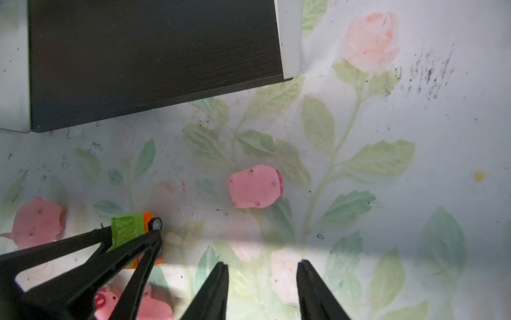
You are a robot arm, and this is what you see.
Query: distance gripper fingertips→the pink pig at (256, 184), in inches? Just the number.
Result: 2.1
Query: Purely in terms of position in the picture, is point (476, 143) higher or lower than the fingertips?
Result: higher
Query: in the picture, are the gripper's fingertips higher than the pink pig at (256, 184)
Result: no
